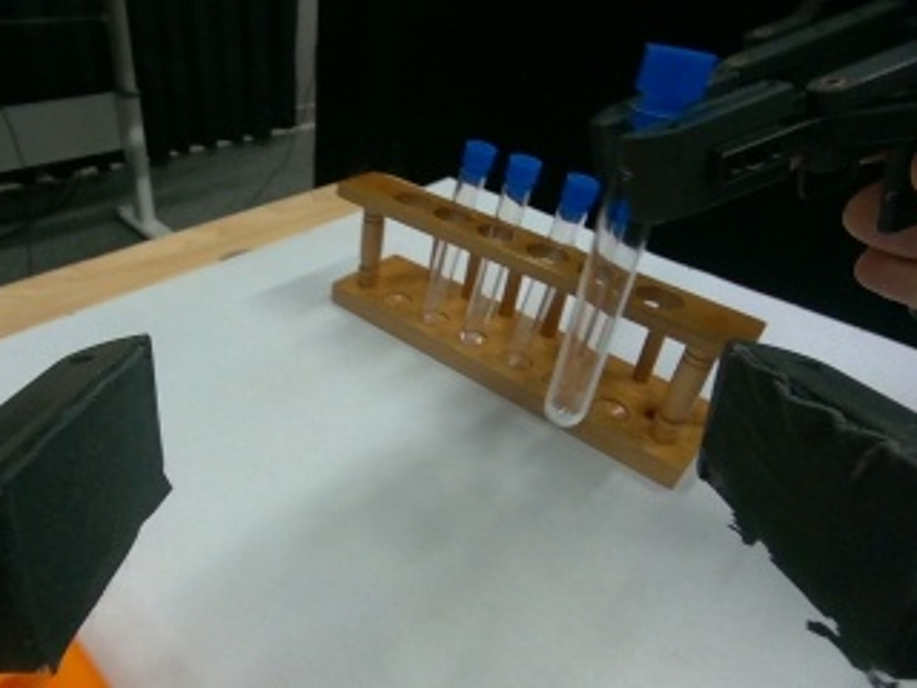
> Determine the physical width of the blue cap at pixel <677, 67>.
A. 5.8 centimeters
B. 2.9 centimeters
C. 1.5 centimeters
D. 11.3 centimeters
C
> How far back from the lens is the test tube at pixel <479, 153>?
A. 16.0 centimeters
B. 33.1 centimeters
B
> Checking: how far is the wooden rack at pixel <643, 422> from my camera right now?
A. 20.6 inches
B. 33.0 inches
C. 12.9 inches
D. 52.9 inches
C
